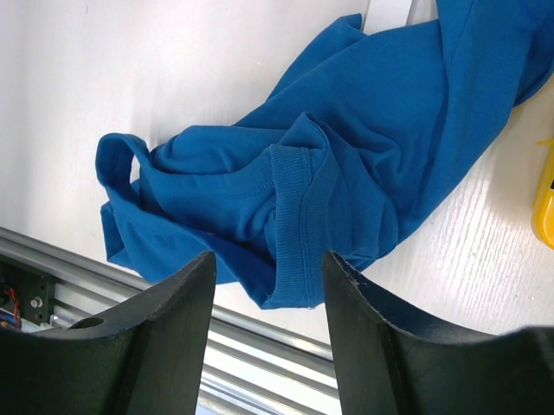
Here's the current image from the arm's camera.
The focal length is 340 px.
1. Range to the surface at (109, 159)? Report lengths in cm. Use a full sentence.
The surface at (109, 159) sits 30.0 centimetres from the camera.
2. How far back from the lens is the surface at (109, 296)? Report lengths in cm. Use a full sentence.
The distance from the camera to the surface at (109, 296) is 39.5 centimetres.
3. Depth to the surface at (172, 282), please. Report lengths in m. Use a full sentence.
Measured from the camera, the surface at (172, 282) is 0.103 metres away.
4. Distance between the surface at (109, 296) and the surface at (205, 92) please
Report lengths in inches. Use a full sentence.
A straight line from the surface at (109, 296) to the surface at (205, 92) would be 10.2 inches long.
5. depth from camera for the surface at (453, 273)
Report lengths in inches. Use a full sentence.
From the viewpoint of this photo, the surface at (453, 273) is 10.4 inches away.
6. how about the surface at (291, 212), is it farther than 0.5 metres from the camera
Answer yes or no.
no
